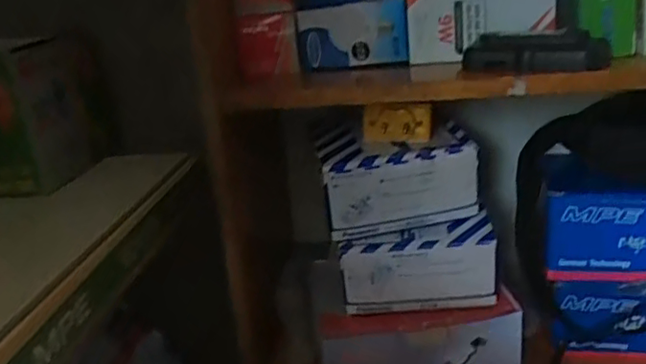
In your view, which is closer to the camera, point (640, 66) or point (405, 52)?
point (640, 66)

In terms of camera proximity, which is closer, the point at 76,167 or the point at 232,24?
the point at 232,24

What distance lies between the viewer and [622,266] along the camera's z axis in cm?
55.5

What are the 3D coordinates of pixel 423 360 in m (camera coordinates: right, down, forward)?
(0.089, 0.158, 0.535)

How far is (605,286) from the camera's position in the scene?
56.3 centimetres

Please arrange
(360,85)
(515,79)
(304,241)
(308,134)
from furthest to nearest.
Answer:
1. (304,241)
2. (308,134)
3. (360,85)
4. (515,79)

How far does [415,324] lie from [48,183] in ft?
1.298

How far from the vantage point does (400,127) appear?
0.548 metres

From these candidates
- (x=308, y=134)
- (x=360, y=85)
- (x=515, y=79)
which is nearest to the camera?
(x=515, y=79)

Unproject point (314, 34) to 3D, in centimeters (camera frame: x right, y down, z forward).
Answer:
(-0.8, -13.8, 56.7)

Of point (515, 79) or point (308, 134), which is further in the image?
point (308, 134)

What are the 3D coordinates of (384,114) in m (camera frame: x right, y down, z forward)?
(0.056, -0.061, 0.543)

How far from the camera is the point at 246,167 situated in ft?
1.932

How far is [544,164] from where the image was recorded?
0.684m

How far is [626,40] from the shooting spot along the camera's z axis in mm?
526

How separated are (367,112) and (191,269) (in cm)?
28.6

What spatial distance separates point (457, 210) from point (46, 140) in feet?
1.373

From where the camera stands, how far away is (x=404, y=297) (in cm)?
55.5

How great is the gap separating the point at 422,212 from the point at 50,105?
40.6 cm

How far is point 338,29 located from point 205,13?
5.20 inches

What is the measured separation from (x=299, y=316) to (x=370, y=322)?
5.02 inches

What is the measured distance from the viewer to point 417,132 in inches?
21.91

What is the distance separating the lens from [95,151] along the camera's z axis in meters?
0.684
